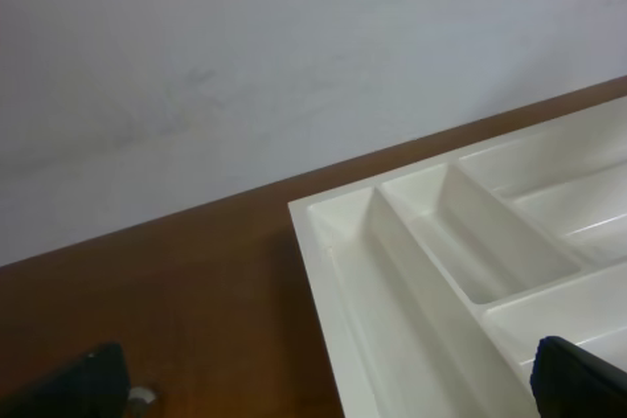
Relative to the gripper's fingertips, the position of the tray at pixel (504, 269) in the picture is higher.
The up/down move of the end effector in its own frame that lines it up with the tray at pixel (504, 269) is 129 millimetres down.
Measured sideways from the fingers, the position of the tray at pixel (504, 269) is 142 millimetres right.
